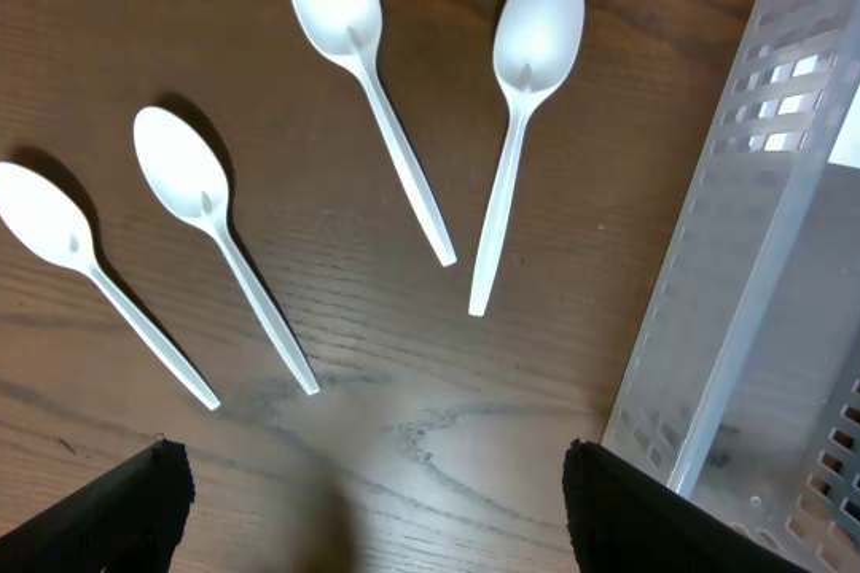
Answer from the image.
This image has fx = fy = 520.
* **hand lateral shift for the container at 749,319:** Right: 13.1 cm.
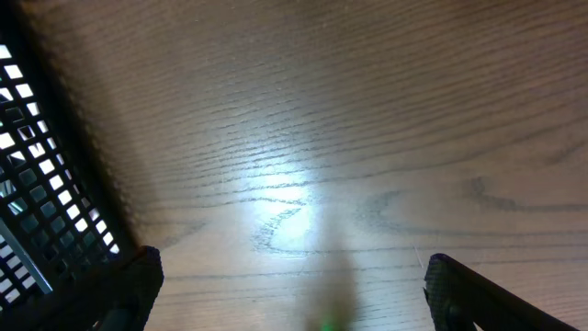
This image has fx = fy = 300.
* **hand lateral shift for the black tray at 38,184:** Left: 16.3 cm.
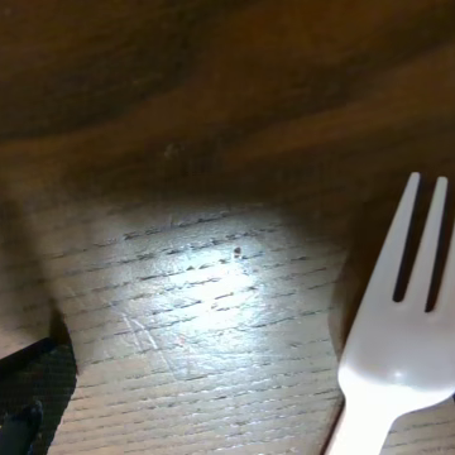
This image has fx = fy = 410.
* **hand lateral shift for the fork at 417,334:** Right: 3.1 cm.
